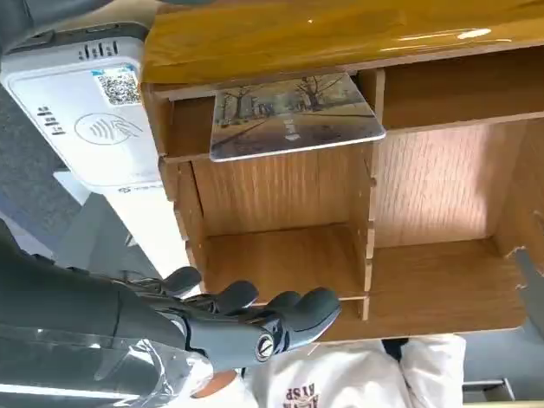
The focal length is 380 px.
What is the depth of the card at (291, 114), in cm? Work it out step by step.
Actual size ≈ 5.3 cm
Edge pixels: (212, 126), (368, 104)
Apparent size = sqrt((368 - 212)^2 + (126 - 104)^2) = 158 px
Depth = focal length * actual size / apparent size = 380 * 5.3 / 158 = 12.7 cm
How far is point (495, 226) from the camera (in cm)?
24.9
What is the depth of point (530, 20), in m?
0.137
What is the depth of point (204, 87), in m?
0.157
